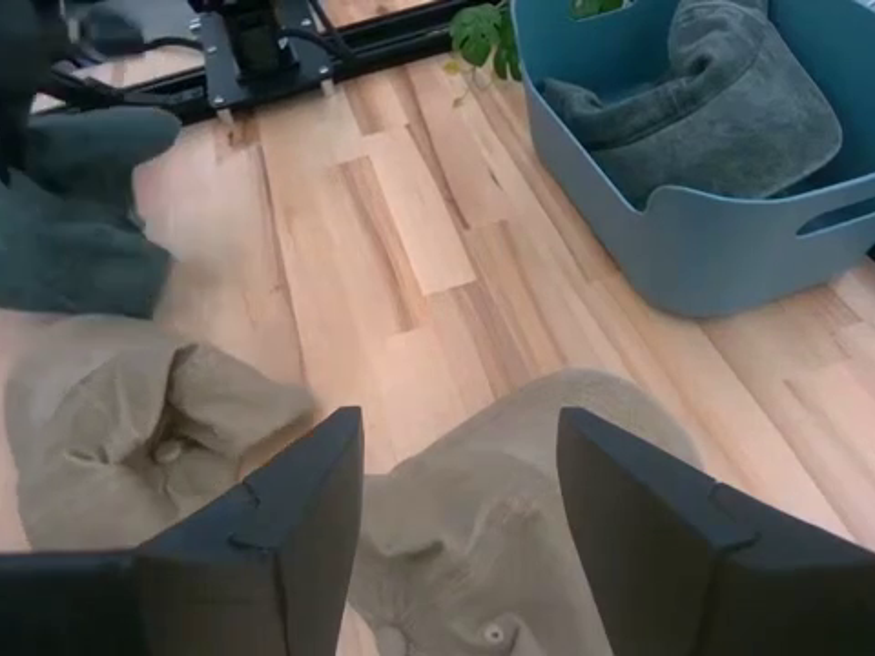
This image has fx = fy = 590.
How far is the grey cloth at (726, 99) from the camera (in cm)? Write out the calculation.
Actual span ≈ 13.7 cm
Edge pixels: (606, 169), (796, 59)
Span in the image = √((796 − 606)² + (169 − 59)²) = 220 px
Distance from the camera = focal length × actual span ÷ span in the image = 590 × 13.7 ÷ 220 = 36.7 cm
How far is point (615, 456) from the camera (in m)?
0.083
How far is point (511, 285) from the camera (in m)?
0.425
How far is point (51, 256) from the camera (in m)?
0.392
